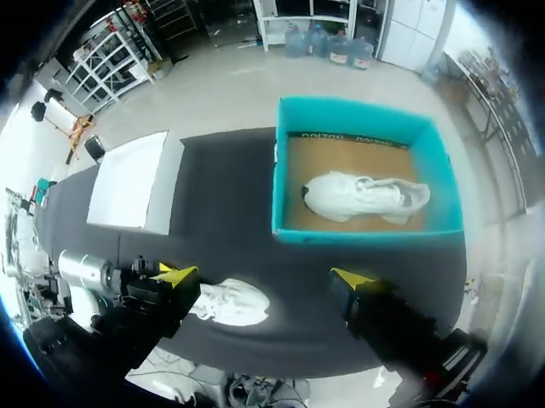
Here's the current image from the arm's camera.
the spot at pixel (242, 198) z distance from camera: 44.6 cm.
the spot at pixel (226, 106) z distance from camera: 159.3 cm.
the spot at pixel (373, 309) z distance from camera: 6.2 cm.
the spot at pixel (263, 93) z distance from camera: 157.2 cm.
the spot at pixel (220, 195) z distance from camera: 45.7 cm.
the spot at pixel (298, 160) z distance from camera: 44.7 cm.
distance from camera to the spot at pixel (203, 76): 185.4 cm.
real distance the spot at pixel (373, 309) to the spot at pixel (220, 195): 43.6 cm.
